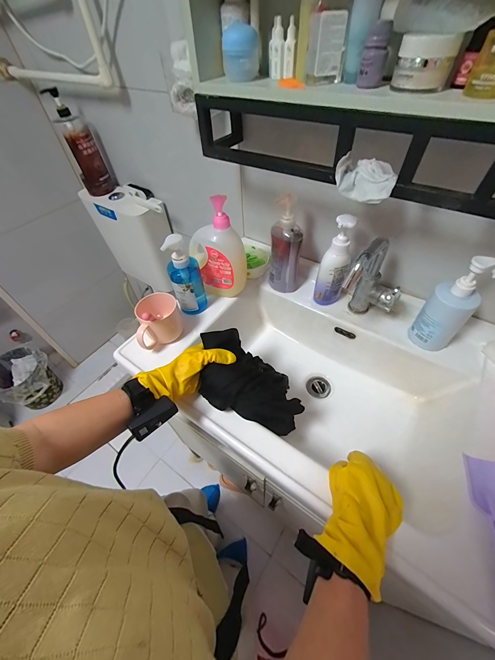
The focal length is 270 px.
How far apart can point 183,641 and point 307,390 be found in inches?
21.00

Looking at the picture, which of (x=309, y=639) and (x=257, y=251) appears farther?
(x=257, y=251)

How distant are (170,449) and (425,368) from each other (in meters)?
1.132

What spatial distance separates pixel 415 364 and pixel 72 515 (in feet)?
2.116

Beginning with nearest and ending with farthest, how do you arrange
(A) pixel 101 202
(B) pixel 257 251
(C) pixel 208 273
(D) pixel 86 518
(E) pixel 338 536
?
1. (D) pixel 86 518
2. (E) pixel 338 536
3. (C) pixel 208 273
4. (B) pixel 257 251
5. (A) pixel 101 202

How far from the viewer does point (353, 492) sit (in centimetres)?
36.2

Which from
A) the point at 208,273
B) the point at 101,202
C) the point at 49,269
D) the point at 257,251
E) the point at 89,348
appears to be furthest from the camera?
the point at 89,348

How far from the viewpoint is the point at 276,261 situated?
65.8 cm

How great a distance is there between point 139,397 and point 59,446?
0.116 meters

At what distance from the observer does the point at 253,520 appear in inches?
42.52

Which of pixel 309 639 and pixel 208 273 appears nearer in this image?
pixel 309 639

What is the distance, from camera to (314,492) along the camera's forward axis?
396mm

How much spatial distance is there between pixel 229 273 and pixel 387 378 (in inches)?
18.31

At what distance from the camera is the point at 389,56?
14.37 inches

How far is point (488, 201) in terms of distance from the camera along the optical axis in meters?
0.353

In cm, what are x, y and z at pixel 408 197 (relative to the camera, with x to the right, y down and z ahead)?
(24.0, -19.8, 39.6)

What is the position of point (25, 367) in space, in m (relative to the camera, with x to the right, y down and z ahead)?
(-1.187, 0.198, 1.416)

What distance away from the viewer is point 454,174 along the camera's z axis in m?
0.483

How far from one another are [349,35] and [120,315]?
5.548ft

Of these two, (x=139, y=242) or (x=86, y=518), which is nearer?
(x=86, y=518)

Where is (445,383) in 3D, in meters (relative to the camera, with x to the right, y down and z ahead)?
(0.426, 0.116, 0.571)

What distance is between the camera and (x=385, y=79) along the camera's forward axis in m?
0.383

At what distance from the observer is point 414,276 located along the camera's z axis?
1.952 feet
